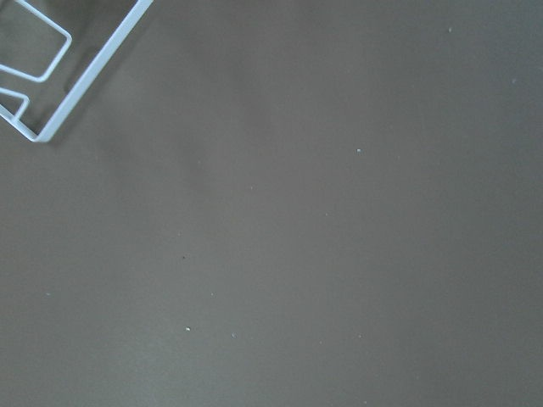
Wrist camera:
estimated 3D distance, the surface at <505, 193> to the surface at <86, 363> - 36.6 centimetres
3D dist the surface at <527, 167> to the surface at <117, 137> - 31.5 centimetres
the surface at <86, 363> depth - 33.7 centimetres
